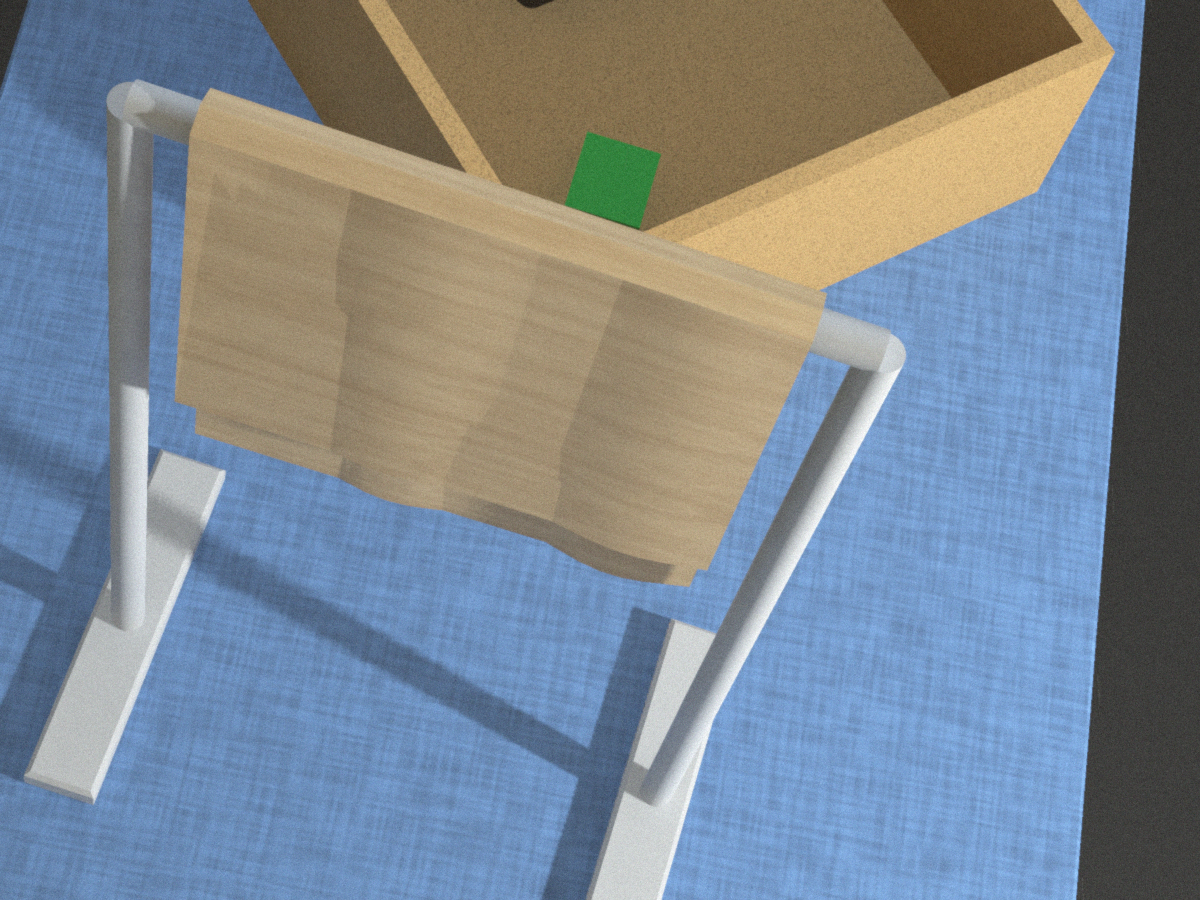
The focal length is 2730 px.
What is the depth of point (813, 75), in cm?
134.9
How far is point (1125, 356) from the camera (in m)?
2.23
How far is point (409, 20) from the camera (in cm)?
132.7
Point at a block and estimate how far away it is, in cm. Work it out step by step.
Location: (613, 180)
Edge pixels: (575, 169), (649, 191)
Apparent size = √((649 − 575)² + (191 − 169)²) = 77 px
Actual size ≈ 3.6 cm
Distance = focal length × actual size ÷ apparent size = 2730 × 3.6 ÷ 77 = 127.6 cm
